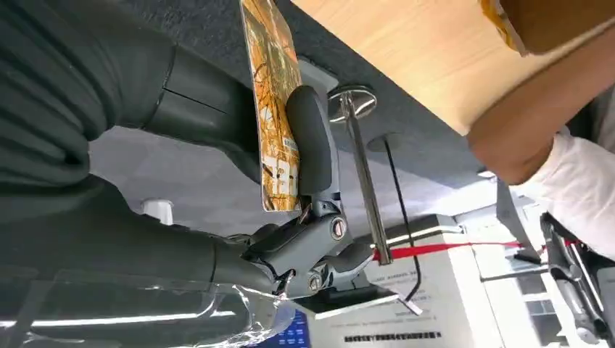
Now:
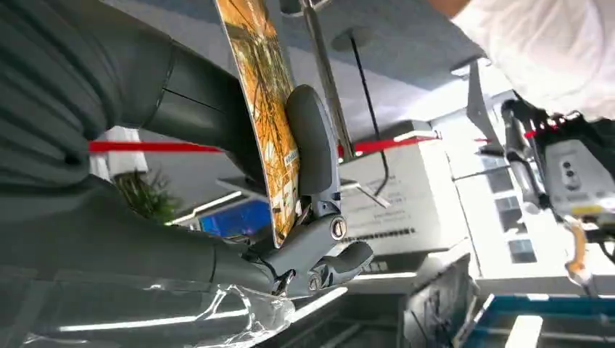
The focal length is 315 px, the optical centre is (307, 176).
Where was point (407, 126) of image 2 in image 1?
[432, 220]
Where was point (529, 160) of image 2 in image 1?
[577, 280]
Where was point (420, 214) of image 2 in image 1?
[447, 315]
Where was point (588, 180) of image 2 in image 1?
out of view
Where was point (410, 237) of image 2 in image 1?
[436, 341]
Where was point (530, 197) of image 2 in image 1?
[584, 322]
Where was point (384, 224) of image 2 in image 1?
[406, 323]
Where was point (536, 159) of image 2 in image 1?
[585, 279]
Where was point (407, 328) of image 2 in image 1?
out of view
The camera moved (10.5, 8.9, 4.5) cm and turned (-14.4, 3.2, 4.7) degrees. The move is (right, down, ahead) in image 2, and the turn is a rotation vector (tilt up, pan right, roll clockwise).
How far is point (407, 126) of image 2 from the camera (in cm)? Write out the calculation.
In image 1: (432, 220)
Lens distortion: small
Corrected for the turn = (432, 220) rotated by (14.4, -3.2, -4.7) degrees = (412, 131)
Shift in x = 412 - 407 = 5 px, too small to triangulate
Depth ≈ 553.7 cm
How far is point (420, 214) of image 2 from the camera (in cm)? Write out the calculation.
In image 1: (447, 315)
Lens distortion: small
Corrected for the turn = (447, 315) rotated by (14.4, -3.2, -4.7) degrees = (425, 216)
Shift in x = 425 - 420 = 5 px, too small to triangulate
Depth ≈ 524.2 cm
